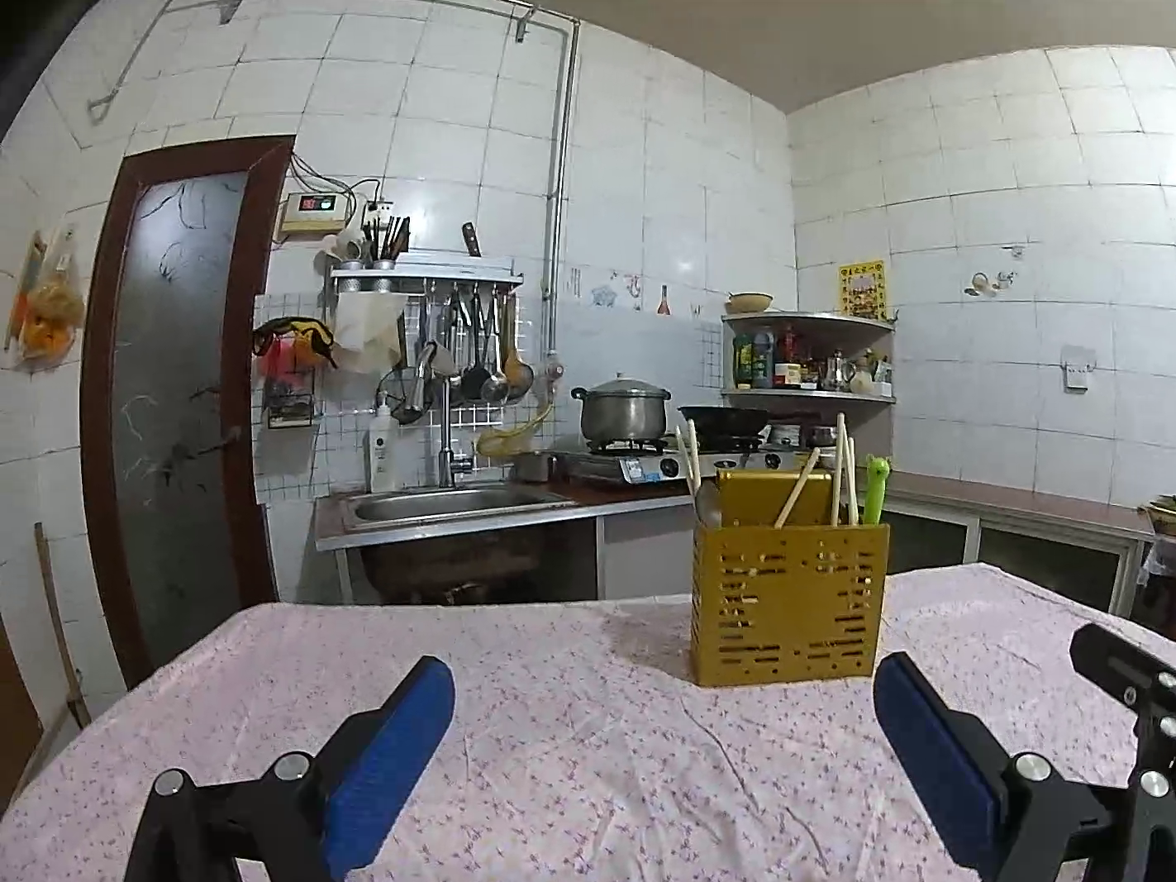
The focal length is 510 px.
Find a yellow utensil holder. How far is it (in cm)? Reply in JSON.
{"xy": [787, 604], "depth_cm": 38.2}
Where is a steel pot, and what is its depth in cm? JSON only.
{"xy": [621, 410], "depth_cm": 137.7}
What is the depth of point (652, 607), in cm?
55.4
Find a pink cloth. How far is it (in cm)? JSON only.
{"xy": [621, 854], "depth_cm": 21.5}
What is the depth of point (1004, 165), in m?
1.34
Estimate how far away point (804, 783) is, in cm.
26.7
